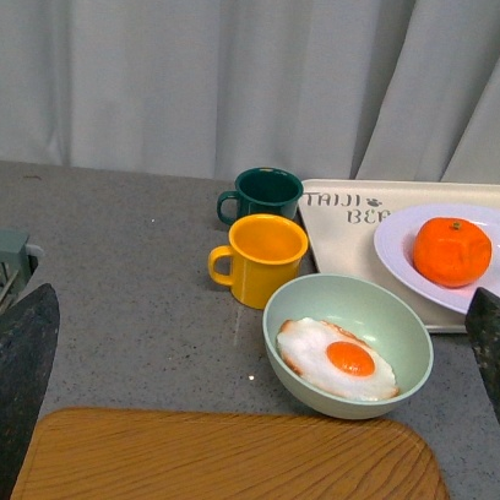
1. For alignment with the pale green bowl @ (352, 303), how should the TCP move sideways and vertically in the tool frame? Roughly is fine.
12 centimeters to the right and 23 centimeters down in the end effector's frame.
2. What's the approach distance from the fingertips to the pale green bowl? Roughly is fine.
26 centimeters forward.
